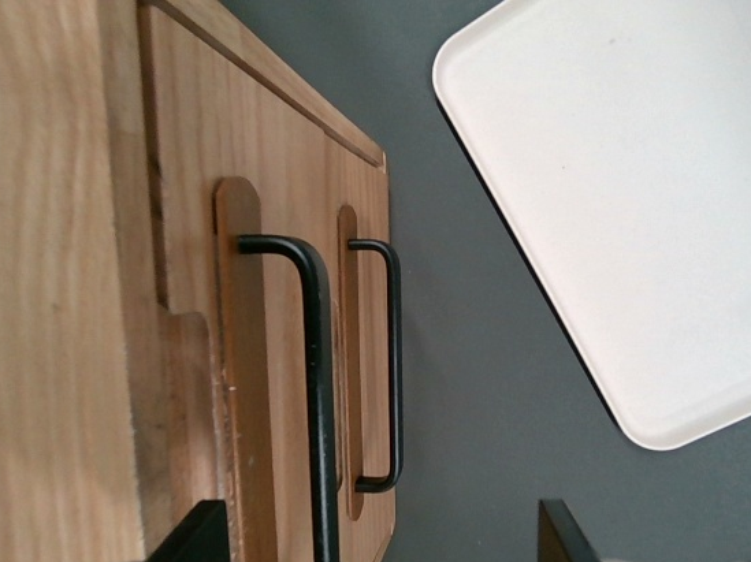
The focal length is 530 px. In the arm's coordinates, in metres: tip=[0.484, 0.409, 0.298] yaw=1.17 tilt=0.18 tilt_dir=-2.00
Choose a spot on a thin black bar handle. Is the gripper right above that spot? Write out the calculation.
Thin black bar handle: at (326, 561)
Going straight down, the gripper lands at: (466, 344)
Offset right in the image ~ -0.031 m
Offset up in the image ~ -0.041 m
Image right, in the arm's axes = (cos(yaw), sin(yaw)) = (cos(1.17), sin(1.17)) = (0.390, 0.921)
Image up, in the arm's axes = (-sin(yaw), cos(yaw)) = (-0.921, 0.390)
Move = offset right * image right + offset up * image up = -0.031 * (0.390, 0.921) + (-0.041) * (-0.921, 0.390) = (0.026, -0.045) m
New position = tip + move = (0.484, 0.409) + (0.026, -0.045) = (0.510, 0.364) m
Length of the move = sqrt(0.026**2 + (-0.045)**2) = 0.052 m
Lined up (within 0.02 m)? 0.052 >= 0.02, so no
